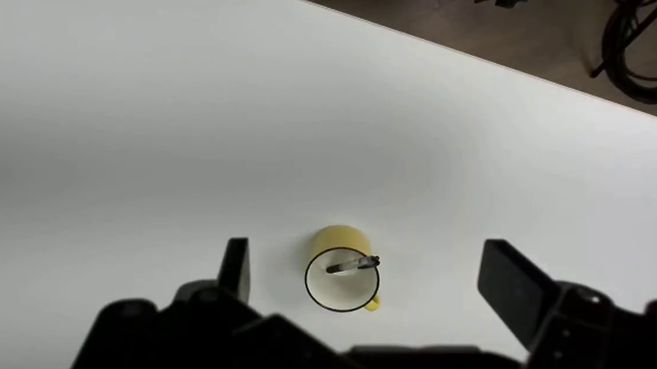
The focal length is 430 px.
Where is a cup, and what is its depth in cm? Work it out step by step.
Location: (343, 291)
Edge pixels: (340, 225), (342, 311)
Size in pixels = √((342 − 340)² + (311 − 225)²) = 86 px
True size ≈ 11.8 cm
Distance from the camera = focal length × true size ÷ size in pixels = 430 × 11.8 ÷ 86 = 59.0 cm
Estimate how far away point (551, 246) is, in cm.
60.4
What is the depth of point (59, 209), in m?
0.655
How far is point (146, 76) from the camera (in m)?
0.567
